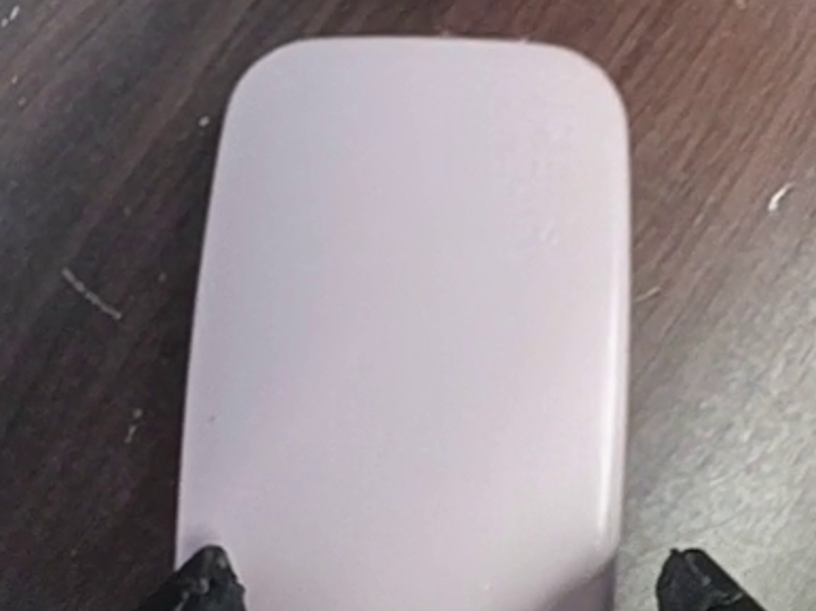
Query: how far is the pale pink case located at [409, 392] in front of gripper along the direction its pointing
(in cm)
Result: Around 2.0cm forward.
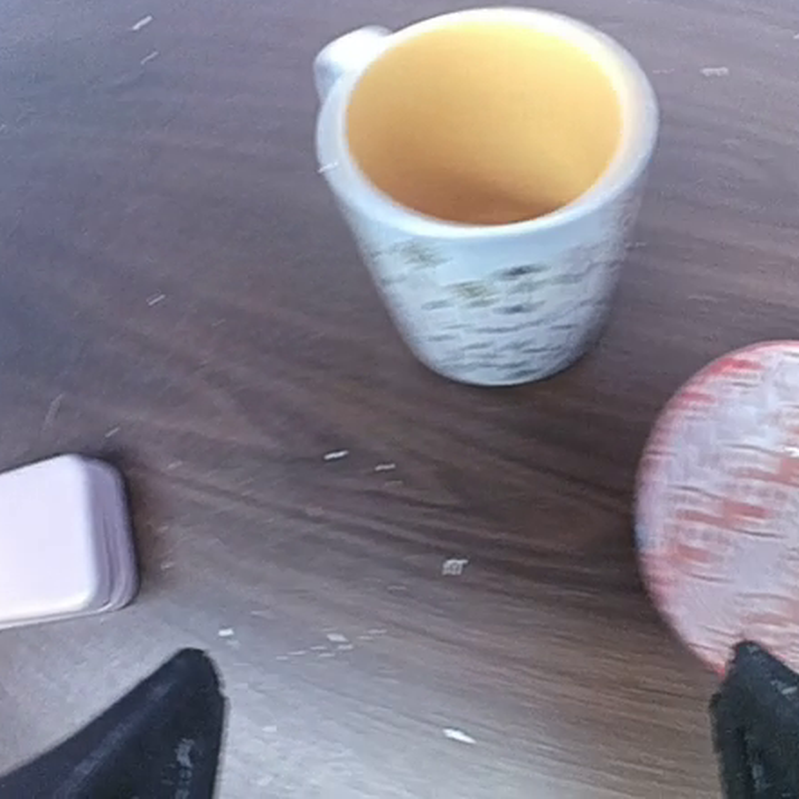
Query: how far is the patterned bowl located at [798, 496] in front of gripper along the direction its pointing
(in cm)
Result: Around 8.8cm forward.
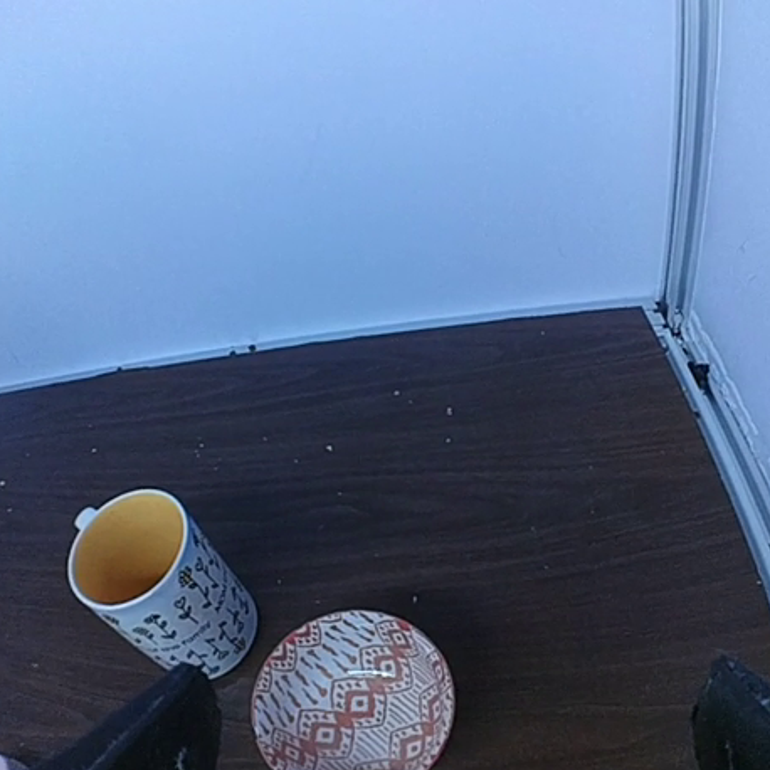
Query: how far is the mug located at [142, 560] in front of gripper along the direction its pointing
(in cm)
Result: Around 20.4cm forward.
